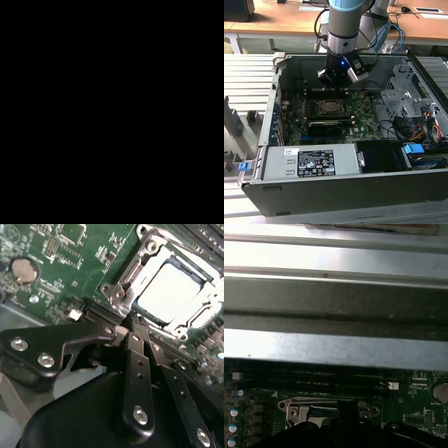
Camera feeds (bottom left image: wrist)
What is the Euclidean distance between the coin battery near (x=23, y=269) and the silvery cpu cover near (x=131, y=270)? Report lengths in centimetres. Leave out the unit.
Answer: 9.1
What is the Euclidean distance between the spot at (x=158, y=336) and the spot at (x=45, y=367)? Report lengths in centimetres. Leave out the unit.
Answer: 14.3
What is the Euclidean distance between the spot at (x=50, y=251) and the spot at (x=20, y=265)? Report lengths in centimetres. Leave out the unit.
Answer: 2.8
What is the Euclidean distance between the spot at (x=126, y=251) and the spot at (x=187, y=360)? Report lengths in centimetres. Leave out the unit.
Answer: 13.5
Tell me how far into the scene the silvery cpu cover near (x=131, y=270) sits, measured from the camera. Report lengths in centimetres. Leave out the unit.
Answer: 15.0
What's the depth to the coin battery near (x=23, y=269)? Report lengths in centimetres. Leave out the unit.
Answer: 15.8
